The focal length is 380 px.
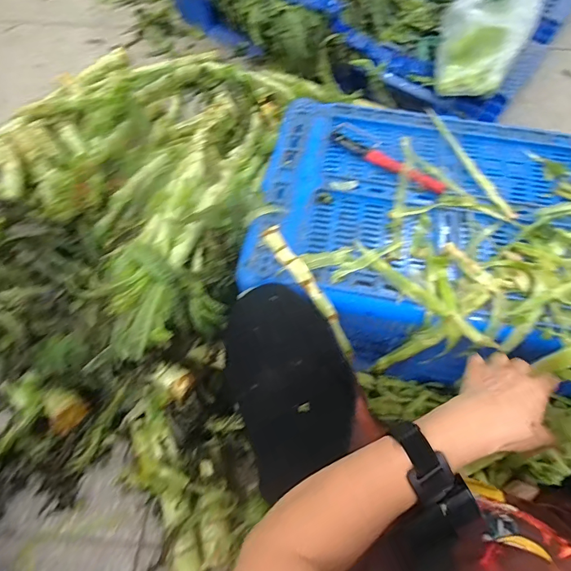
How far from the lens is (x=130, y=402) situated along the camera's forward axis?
0.825 m

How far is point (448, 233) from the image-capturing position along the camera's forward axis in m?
0.554

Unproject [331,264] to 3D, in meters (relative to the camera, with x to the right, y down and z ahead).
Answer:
(0.067, -0.033, 0.534)

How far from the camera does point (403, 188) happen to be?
0.578 meters

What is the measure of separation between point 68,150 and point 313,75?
66.7cm

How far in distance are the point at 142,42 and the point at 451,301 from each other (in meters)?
1.401

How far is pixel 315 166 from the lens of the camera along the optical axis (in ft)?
1.998

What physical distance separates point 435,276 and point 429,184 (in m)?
0.160

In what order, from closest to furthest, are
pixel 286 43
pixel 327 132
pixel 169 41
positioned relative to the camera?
pixel 327 132 → pixel 286 43 → pixel 169 41

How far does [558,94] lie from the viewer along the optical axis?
46.58 inches

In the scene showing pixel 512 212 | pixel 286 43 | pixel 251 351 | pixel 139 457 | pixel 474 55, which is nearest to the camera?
pixel 251 351

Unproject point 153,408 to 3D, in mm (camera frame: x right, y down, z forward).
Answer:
(-243, 222, 774)

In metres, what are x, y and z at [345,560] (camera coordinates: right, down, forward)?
(0.046, 0.199, 0.306)

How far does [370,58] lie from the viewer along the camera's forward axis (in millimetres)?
985

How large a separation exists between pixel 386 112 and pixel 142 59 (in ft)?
3.451

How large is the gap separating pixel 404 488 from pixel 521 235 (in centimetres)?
40.9

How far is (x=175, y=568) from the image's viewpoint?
0.699m

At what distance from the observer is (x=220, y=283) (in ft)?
2.251

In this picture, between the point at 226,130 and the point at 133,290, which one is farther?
the point at 226,130

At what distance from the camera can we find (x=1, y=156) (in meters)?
1.088

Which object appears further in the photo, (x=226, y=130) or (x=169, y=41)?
(x=169, y=41)

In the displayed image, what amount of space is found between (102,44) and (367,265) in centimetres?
134.1

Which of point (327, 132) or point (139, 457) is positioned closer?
point (327, 132)
